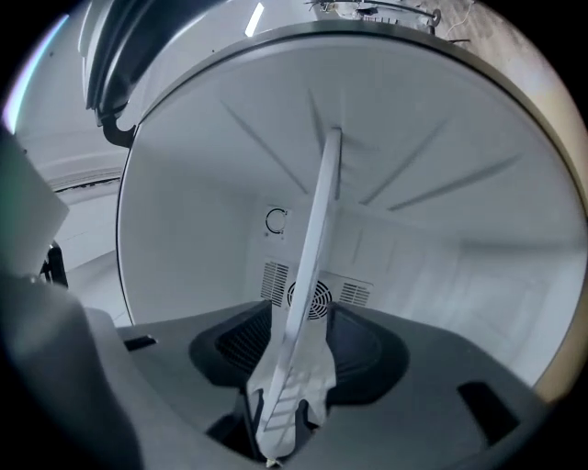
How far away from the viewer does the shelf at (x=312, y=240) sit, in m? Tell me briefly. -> The shelf at (x=312, y=240) is at a depth of 0.061 m.
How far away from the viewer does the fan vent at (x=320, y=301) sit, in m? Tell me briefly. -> The fan vent at (x=320, y=301) is at a depth of 0.224 m.
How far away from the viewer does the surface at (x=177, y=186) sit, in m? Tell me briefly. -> The surface at (x=177, y=186) is at a depth of 0.113 m.
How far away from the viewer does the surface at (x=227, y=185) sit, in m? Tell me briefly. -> The surface at (x=227, y=185) is at a depth of 0.177 m.
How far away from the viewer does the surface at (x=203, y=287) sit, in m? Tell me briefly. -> The surface at (x=203, y=287) is at a depth of 0.173 m.
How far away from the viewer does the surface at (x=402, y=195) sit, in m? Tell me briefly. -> The surface at (x=402, y=195) is at a depth of 0.103 m.
